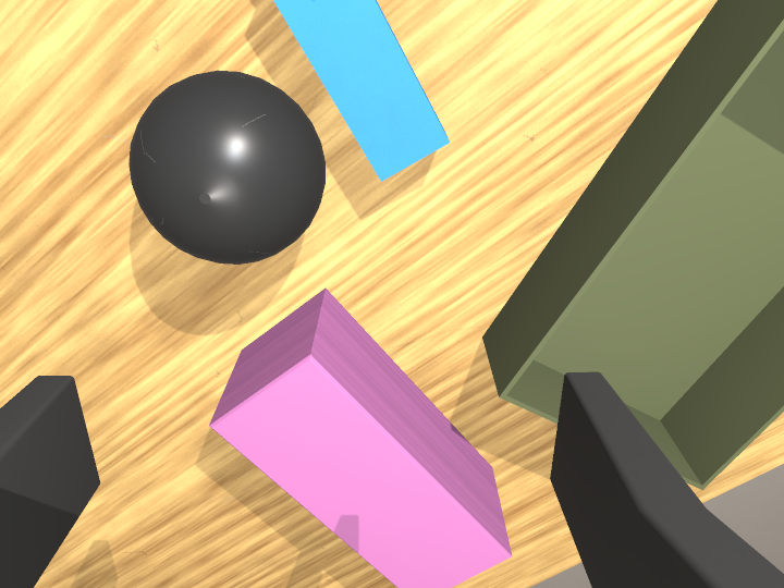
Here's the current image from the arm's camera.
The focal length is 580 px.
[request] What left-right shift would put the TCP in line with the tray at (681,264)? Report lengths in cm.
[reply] 14.1 cm right.
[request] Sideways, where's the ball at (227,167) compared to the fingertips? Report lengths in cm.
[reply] 3.7 cm left.
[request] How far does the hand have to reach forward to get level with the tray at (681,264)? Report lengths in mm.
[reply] 160 mm.
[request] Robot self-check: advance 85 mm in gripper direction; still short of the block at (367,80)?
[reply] Yes.
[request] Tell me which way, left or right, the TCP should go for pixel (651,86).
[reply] Right.
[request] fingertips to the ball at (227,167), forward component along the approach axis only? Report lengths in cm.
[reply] 9.8 cm.
